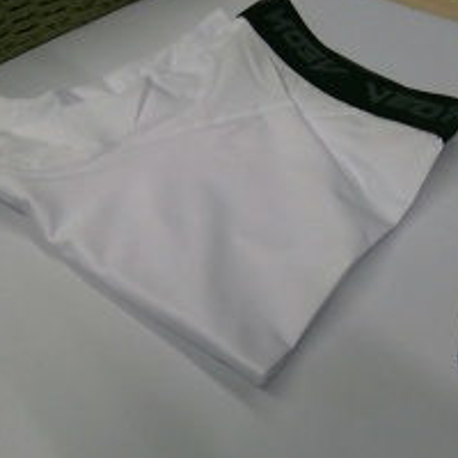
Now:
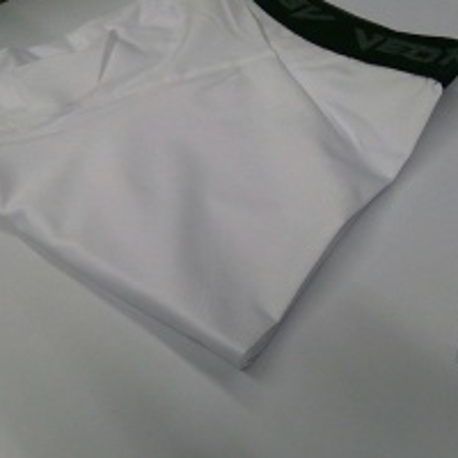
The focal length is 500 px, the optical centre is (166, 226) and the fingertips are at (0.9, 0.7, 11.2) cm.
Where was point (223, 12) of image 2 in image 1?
[247, 63]
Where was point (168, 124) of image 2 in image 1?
[197, 166]
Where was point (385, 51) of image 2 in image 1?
[394, 105]
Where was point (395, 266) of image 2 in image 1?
[397, 302]
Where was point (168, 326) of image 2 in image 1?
[198, 348]
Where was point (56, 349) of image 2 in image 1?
[98, 364]
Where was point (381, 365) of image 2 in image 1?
[385, 388]
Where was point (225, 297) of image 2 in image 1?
[247, 324]
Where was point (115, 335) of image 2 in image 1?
[150, 354]
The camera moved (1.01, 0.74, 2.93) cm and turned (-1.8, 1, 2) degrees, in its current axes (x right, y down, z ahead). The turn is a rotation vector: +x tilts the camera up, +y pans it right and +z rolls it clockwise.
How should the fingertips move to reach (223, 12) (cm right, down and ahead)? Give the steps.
Same point in image 1: (247, 63)
Lens distortion: small
Without the rotation = (247, 63) rotated by (1.8, -1, -2) degrees = (233, 43)
Shift in y = 43 - 12 = 31 px
Pixels from centre = 43 - 226 = -183 px
Depth = (focal length × move down - pixels from centre × move ahead) / shift = (500 × 0.74 - (-183) × 2.93) / 31 = (370 - (-536.19)) / 31 = 906.19 / 31 = 29.2 cm
Right of the camera = (x - centre x) × depth / focal length = (223 - 166) × 29.2 / 500 = 3.3 cm
Down from the camera = (y - centre y) × depth / focal length = (12 - 226) × 29.2 / 500 = -12.5 cm
From the fingertips = (right, down, depth) - fingertips = (3.3, -12.5, 29.2) - (0.9, 0.7, 11.2) = (2.4, -13.2, 18.0) cm
Would the fingertips close on that exact spot? no
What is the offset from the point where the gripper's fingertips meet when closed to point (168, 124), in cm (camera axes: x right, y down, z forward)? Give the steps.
Same point in image 1: (197, 166)
Lens distortion: small
Without the rotation = (197, 166) rotated by (1.8, -1, -2) degrees = (186, 149)
Shift in y = 149 - 124 = 25 px
Pixels from centre = 149 - 226 = -77 px
Depth = (focal length × move down - pixels from centre × move ahead) / shift = (500 × 0.74 - (-77) × 2.93) / 25 = (370 - (-225.61)) / 25 = 595.61 / 25 = 23.8 cm
Right of the camera = (x - centre x) × depth / focal length = (168 - 166) × 23.8 / 500 = 0.1 cm
Down from the camera = (y - centre y) × depth / focal length = (124 - 226) × 23.8 / 500 = -4.9 cm
From the fingertips = (right, down, depth) - fingertips = (0.1, -4.9, 23.8) - (0.9, 0.7, 11.2) = (-0.8, -5.6, 12.6) cm
Would the fingertips close on that exact spot? no
